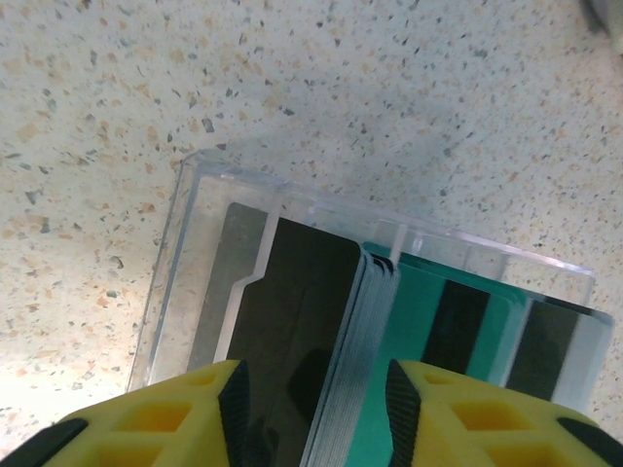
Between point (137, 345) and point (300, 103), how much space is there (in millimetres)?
99

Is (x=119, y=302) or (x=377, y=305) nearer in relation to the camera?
(x=377, y=305)

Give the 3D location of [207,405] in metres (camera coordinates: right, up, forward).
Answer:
(-0.019, -0.030, 0.067)

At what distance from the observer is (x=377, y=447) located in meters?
0.108

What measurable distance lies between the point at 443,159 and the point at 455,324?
8.2 cm

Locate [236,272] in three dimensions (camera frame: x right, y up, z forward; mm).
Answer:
(-26, -12, 131)

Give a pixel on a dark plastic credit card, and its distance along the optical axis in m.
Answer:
(292, 311), 0.095 m

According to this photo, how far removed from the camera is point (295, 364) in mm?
96

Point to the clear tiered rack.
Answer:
(180,253)

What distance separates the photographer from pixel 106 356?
0.123m

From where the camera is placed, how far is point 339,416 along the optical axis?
4.00 inches

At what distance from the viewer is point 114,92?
0.111 m

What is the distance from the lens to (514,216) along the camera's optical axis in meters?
0.189

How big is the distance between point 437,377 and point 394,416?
0.056ft

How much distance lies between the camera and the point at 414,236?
0.165 meters

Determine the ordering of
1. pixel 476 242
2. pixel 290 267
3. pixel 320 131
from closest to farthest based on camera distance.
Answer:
1. pixel 290 267
2. pixel 320 131
3. pixel 476 242

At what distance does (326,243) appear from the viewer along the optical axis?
0.094 m

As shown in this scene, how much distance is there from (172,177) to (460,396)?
10.1 centimetres

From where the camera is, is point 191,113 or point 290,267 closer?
point 290,267
